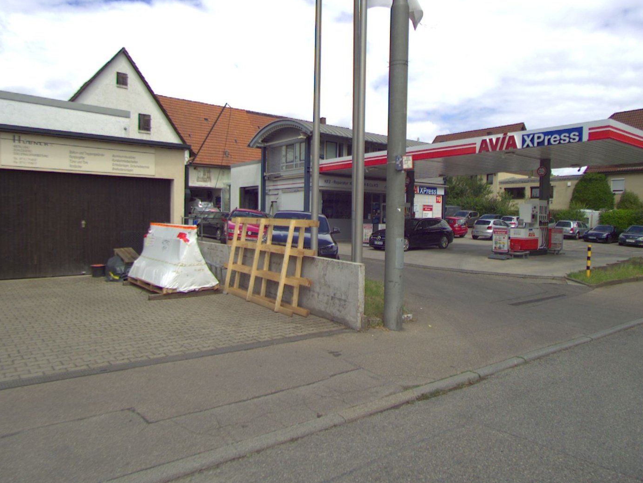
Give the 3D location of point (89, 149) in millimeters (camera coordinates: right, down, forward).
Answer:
(-5778, -2192, 11325)

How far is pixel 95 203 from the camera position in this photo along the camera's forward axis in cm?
1165

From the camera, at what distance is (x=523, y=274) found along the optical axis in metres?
13.5

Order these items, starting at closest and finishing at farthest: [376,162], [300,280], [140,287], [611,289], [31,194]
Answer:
[300,280] < [140,287] < [31,194] < [611,289] < [376,162]

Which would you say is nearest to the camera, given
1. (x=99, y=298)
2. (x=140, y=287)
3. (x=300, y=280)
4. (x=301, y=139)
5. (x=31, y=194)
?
(x=300, y=280)

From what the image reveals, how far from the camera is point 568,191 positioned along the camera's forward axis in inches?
1995

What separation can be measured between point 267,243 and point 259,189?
2270 cm

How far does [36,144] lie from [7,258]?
261cm

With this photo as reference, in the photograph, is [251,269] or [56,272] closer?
[251,269]

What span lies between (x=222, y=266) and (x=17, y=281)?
4.75 metres

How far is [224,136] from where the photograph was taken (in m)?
41.8

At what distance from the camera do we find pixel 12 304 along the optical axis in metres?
7.74

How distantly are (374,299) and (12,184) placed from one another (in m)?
8.75

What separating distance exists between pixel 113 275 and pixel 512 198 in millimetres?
52752

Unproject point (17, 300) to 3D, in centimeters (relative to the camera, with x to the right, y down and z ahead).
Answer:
(-535, 101, 801)

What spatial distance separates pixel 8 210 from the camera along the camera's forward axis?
34.2 ft

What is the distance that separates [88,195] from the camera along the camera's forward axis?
11.5 m

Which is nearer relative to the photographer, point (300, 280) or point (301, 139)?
point (300, 280)

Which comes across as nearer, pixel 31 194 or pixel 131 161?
pixel 31 194

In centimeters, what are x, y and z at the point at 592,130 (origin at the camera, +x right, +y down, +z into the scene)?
(868, -343, 1507)

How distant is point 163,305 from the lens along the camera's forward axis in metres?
7.98

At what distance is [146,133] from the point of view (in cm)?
3066

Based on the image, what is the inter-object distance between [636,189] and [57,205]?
5073 centimetres
